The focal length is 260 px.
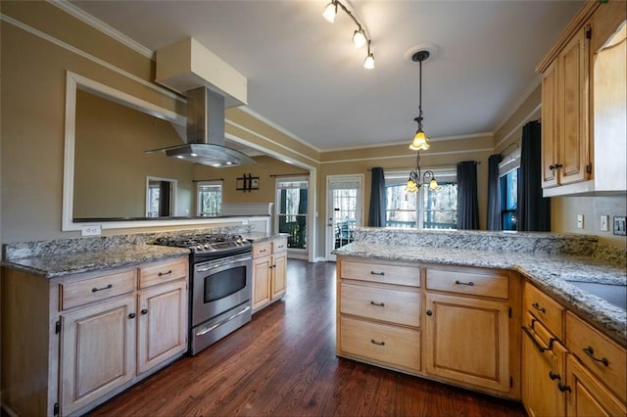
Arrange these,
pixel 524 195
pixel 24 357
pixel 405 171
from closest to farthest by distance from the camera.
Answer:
pixel 24 357 < pixel 524 195 < pixel 405 171

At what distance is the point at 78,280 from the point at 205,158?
1564 mm

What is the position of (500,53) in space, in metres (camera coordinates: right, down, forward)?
(1.76, -1.47, 2.41)

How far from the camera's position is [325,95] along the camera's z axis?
3.32 m

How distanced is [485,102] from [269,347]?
13.3ft

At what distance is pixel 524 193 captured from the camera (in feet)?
9.40

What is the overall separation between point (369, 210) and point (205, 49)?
13.9 feet

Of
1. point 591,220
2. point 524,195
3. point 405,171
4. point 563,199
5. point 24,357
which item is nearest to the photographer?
point 24,357

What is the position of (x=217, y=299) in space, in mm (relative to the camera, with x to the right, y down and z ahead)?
(-900, 845, 2379)

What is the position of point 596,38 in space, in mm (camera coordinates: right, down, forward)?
(1470, -884, 1326)

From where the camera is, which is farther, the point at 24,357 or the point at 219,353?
the point at 219,353

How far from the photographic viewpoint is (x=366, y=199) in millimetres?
5793

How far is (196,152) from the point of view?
2451 mm

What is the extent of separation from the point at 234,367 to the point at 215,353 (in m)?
0.30

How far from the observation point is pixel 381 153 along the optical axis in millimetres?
5688

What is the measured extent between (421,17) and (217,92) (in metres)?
1.95

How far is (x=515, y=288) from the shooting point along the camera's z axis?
64.0 inches

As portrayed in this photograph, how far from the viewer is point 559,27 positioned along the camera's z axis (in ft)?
6.73

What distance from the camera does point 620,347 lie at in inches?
31.3

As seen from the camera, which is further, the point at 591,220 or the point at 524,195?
the point at 524,195

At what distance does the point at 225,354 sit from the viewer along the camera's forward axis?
2.21 m

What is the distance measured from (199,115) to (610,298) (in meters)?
3.21

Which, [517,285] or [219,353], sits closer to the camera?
[517,285]
